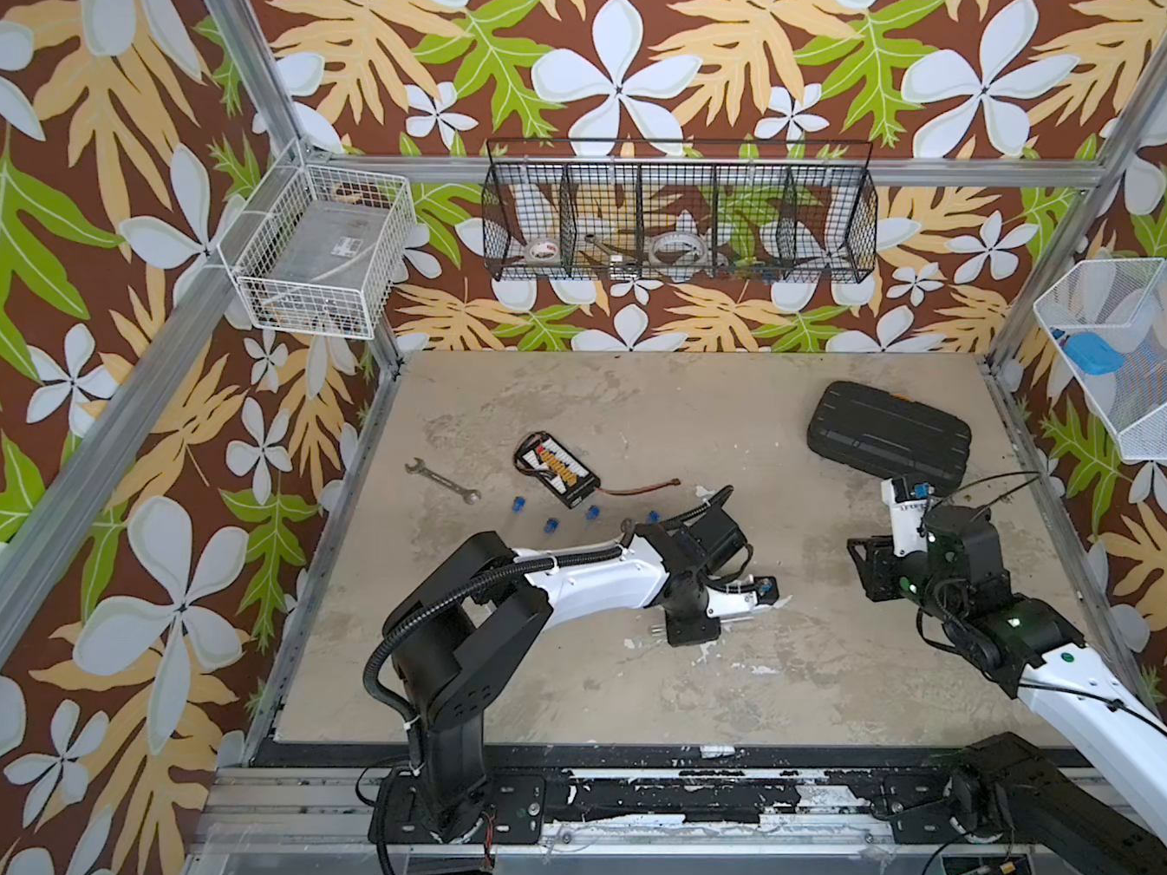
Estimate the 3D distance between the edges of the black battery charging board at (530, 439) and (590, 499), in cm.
14.6
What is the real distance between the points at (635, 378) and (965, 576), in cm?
72.3
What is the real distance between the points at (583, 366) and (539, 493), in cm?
29.4
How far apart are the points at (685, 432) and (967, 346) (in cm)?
60.5
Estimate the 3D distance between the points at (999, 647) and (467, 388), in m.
0.944
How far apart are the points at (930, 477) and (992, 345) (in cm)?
41.9
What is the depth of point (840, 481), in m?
1.056
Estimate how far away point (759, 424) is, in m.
1.124
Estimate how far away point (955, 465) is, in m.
0.996
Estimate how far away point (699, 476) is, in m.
1.046
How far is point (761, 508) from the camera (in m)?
1.024
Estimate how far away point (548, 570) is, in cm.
52.1
